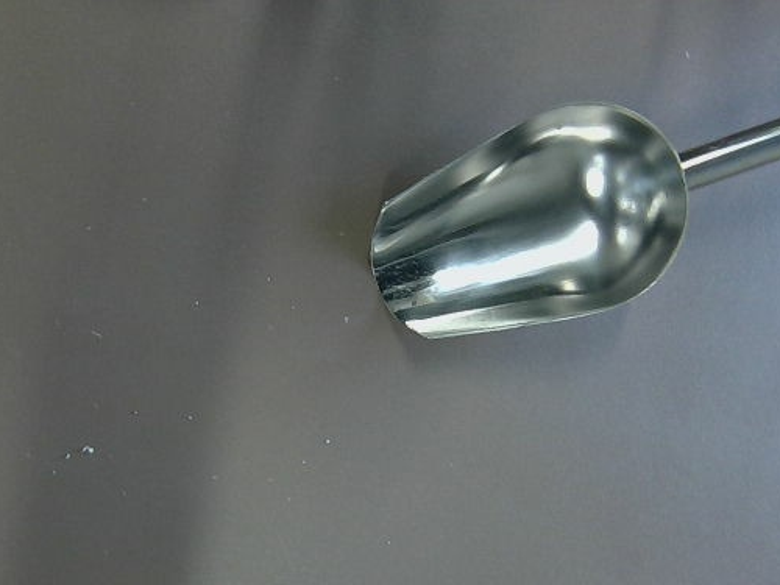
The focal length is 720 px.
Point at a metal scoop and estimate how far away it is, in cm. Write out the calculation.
Location: (554, 223)
Opposite edges: (578, 105), (662, 272)
Apparent span = √((662 - 578)² + (272 - 105)²) = 187 px
Physical span ≈ 8.8 cm
Depth = focal length × physical span / apparent span = 720 × 8.8 / 187 = 33.9 cm
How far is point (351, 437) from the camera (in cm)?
37.0
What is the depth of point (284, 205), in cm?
36.3
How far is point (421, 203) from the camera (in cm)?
34.9
